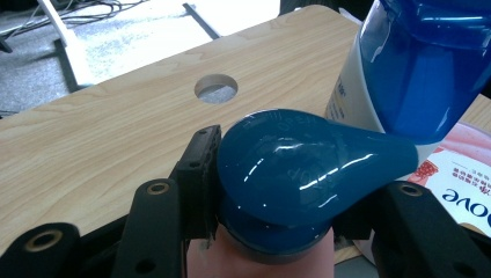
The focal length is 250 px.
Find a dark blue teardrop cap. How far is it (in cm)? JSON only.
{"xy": [290, 159], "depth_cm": 6.9}
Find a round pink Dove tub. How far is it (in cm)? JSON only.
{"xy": [457, 174], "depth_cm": 14.5}
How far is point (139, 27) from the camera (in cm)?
143.5
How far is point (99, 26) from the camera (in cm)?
143.6
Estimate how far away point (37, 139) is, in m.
0.24
